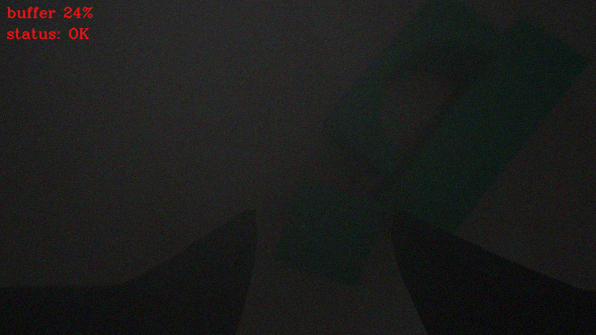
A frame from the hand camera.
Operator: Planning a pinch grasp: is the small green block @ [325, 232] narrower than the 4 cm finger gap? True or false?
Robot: True.
